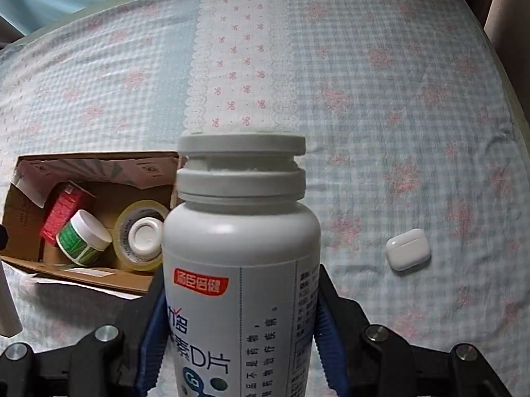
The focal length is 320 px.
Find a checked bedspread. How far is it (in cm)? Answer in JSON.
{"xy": [368, 88], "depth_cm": 44.1}
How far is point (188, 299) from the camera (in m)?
0.086
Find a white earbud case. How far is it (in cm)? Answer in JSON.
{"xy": [407, 248], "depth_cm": 35.3}
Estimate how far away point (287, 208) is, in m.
0.090
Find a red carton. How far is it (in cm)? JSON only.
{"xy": [61, 214], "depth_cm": 40.4}
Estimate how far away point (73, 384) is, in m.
0.055
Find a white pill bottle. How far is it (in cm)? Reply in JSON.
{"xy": [239, 283], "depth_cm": 8.1}
